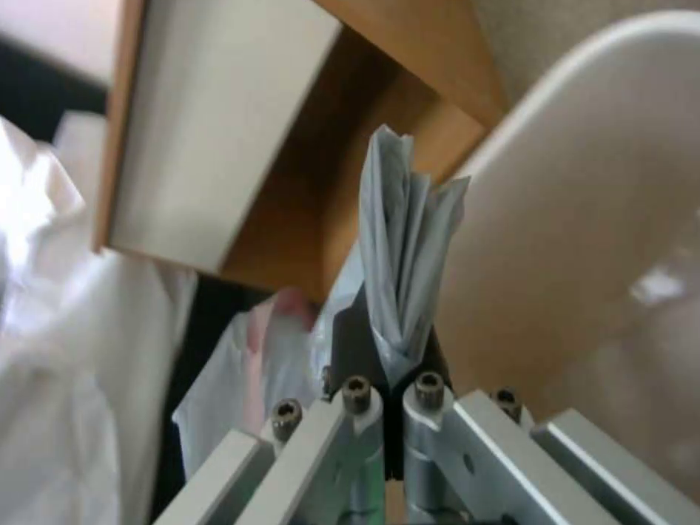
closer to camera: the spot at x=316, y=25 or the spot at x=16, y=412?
The spot at x=316, y=25

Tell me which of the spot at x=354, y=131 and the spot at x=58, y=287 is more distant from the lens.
The spot at x=354, y=131

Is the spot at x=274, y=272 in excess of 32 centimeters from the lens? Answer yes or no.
Yes

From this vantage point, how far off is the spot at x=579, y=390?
Roughly 36 centimeters

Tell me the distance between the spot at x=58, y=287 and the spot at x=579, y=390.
Roughly 66 centimeters

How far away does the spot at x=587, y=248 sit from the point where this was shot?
Roughly 26 centimeters

